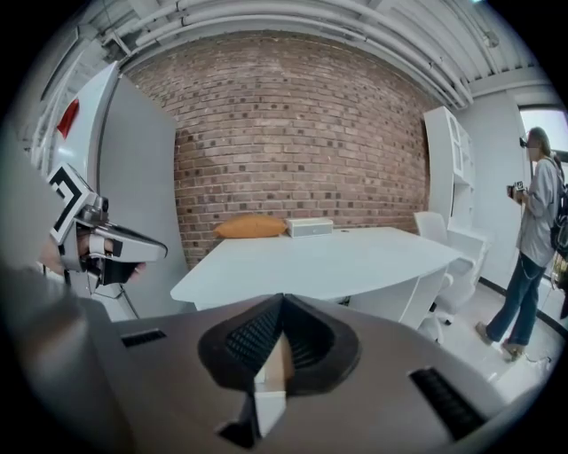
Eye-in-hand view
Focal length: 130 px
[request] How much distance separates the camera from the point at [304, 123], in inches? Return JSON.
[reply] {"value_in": 28.4}
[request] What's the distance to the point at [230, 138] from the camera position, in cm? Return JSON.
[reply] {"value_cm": 69.2}
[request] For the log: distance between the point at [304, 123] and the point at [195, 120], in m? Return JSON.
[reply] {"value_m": 0.709}
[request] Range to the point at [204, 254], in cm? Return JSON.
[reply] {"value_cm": 84.0}
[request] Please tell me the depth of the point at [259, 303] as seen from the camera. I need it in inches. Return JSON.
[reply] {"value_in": 3.5}
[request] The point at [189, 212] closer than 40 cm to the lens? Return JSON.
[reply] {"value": false}
